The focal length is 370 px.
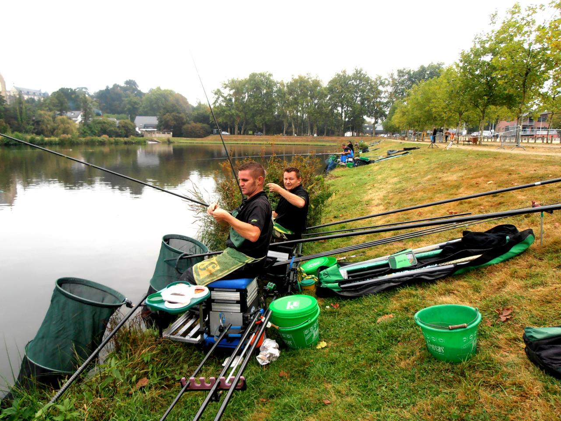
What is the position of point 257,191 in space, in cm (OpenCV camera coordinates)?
(-23, -19, 361)

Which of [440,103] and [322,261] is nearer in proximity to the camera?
[322,261]

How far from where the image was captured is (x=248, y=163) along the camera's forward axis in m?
3.62

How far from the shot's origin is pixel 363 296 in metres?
4.46

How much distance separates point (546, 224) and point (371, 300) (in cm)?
284

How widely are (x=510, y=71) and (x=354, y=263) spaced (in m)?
16.6

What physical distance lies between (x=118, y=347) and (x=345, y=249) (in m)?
3.38

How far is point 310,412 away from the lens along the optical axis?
2.74m

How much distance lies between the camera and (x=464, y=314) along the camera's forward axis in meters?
3.04

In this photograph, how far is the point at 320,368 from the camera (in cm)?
324

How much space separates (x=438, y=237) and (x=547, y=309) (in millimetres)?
2910

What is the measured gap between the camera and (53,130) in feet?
164

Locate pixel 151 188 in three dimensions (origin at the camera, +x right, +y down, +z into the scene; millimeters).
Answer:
(-5527, -920, 15722)

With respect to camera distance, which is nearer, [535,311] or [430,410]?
[430,410]

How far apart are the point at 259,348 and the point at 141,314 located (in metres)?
1.93

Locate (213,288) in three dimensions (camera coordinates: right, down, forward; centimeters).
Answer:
(-64, 74, 348)

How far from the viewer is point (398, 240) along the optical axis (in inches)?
246

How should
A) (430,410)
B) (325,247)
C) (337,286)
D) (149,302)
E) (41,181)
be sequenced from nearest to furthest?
(430,410), (149,302), (337,286), (325,247), (41,181)

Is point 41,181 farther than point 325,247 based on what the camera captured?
Yes

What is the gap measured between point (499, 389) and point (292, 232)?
3444mm

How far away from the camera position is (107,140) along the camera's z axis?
51607 mm

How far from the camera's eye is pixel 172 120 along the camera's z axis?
7605 cm

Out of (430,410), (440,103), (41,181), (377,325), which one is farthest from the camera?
(440,103)
